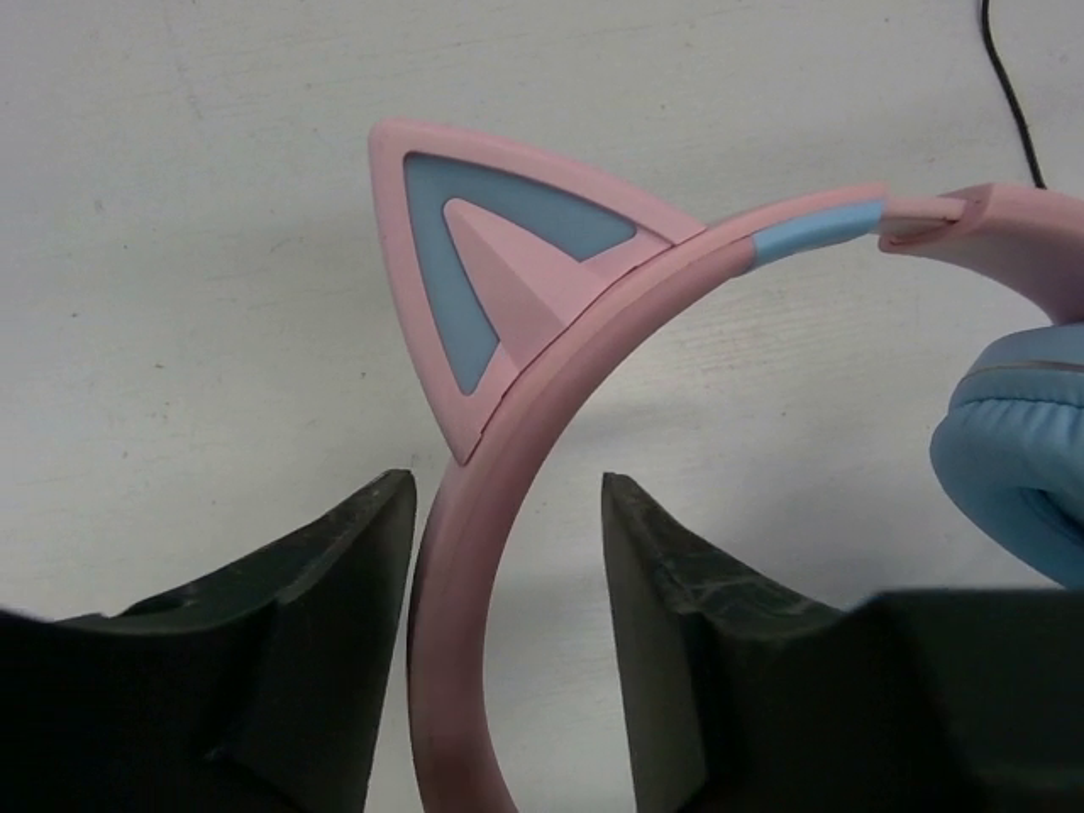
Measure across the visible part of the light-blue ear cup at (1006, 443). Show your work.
Real span ~ 4.3 cm
Endpoints: (1006, 337), (1006, 549)
Span in pixels = 549 - 337 = 212 px
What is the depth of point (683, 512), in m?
0.29
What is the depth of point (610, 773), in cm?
28.5
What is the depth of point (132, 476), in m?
0.30
